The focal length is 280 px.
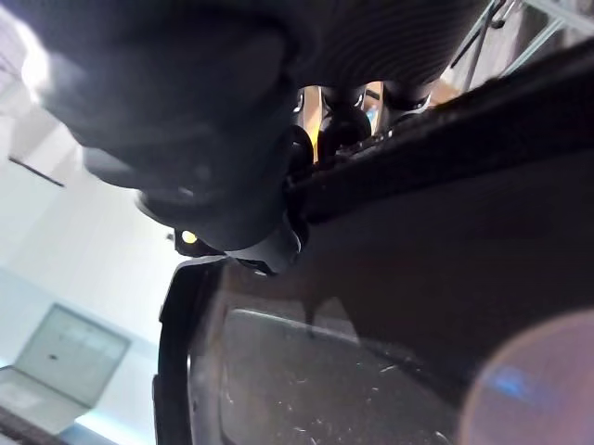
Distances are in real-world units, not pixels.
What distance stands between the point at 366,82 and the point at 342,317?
8.5cm

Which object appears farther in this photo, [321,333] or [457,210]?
[321,333]

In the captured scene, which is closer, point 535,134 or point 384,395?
point 535,134

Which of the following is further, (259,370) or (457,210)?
(259,370)

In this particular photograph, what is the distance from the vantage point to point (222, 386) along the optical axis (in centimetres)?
16.9

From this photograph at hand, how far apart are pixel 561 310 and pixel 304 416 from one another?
110mm

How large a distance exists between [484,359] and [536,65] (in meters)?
0.09

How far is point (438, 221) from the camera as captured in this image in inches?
3.53

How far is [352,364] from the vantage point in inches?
4.65

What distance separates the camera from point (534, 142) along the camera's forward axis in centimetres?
7.3

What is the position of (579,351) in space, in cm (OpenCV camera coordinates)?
(8.5, 3.5, 8.1)

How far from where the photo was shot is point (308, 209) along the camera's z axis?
0.330 ft

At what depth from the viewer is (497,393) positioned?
93mm

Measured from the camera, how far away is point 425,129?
0.08 m

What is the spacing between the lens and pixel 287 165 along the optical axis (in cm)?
7.4

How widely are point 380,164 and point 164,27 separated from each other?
0.220 ft

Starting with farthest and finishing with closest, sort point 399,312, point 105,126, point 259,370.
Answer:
point 259,370 > point 399,312 > point 105,126

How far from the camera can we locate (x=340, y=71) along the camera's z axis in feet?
0.23

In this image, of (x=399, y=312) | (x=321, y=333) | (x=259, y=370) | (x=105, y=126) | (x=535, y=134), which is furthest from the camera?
(x=259, y=370)

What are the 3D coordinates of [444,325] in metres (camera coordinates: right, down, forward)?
(0.051, 0.030, 0.094)

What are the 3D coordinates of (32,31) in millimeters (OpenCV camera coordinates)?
(-34, -27, 36)

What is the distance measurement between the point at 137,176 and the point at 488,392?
0.397 feet
